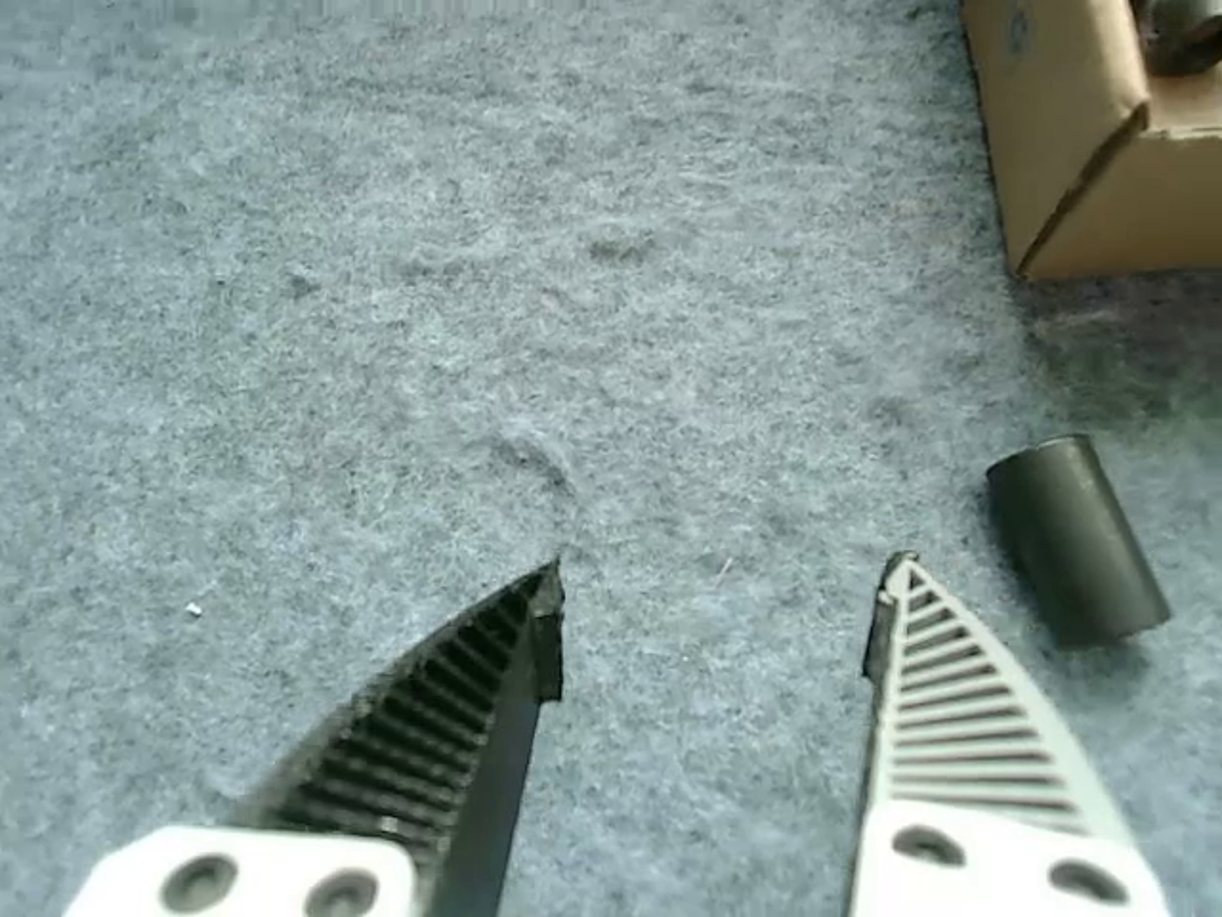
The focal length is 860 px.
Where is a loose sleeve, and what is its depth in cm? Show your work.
Location: (1075, 539)
Edges: (1025, 450), (1116, 640)
Span in pixels = √((1116 - 1025)² + (640 - 450)²) = 211 px
True span ≈ 3.3 cm
Distance = focal length · true span / span in pixels = 860 · 3.3 / 211 = 13.5 cm
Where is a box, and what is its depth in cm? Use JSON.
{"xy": [1079, 142], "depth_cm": 13.4}
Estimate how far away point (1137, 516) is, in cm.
15.6
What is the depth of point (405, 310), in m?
0.188
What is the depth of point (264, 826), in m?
0.080
